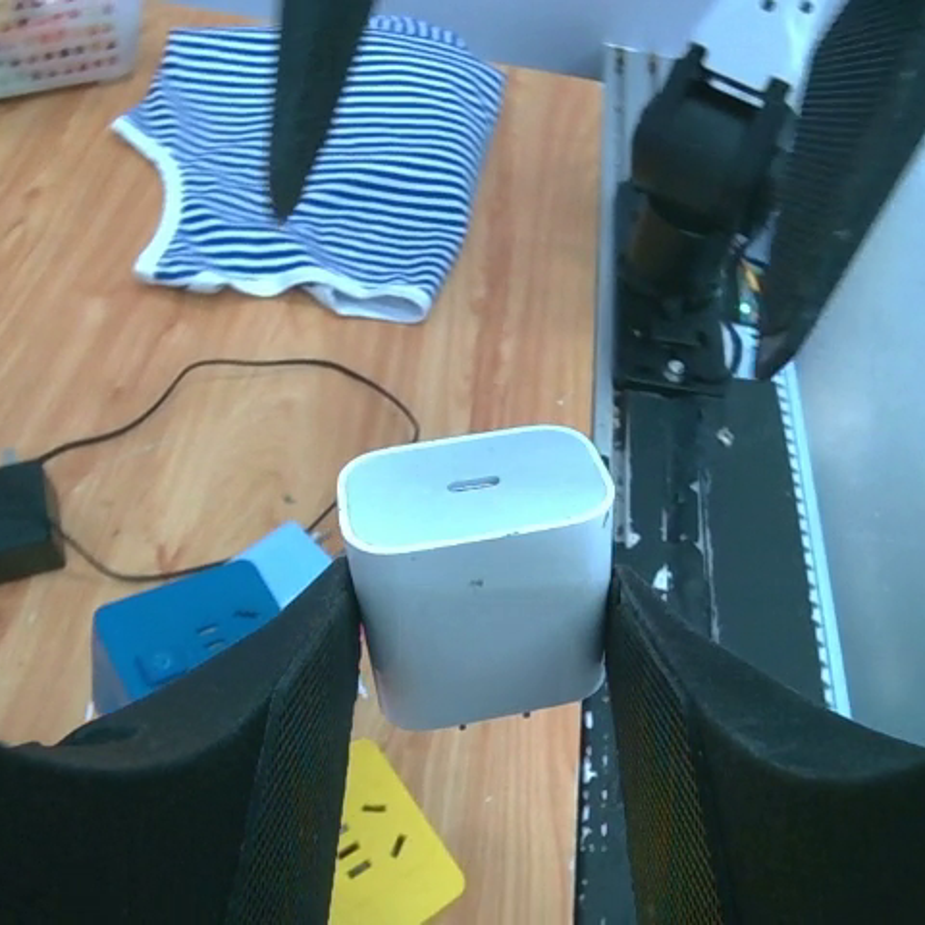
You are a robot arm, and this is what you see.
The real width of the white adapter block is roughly 39 mm.
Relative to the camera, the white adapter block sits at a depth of 125 mm.
